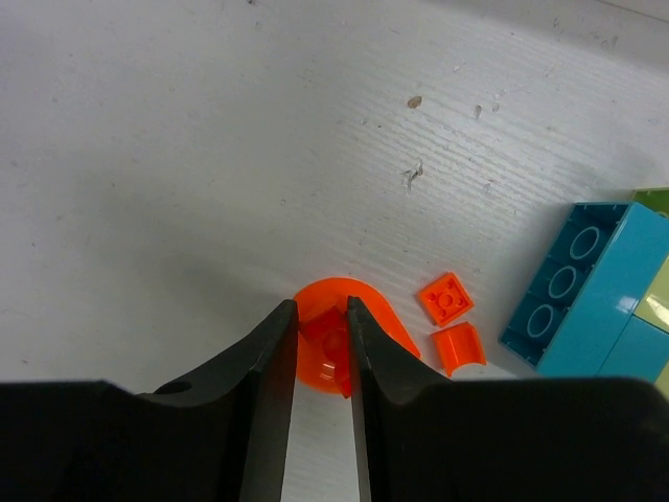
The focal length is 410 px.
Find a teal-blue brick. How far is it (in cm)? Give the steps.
Pixel: (609, 250)
Edges: (543, 262), (632, 312)
Size in pixels = sqrt((632 - 543)^2 + (312 - 262)^2) = 102 px
Physical size: about 3.5 cm
Distance from the camera = focal length * physical size / size in pixels = 410 * 3.5 / 102 = 14.1 cm
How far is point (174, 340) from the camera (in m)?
0.16
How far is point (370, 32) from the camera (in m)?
0.15
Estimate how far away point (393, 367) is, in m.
0.09
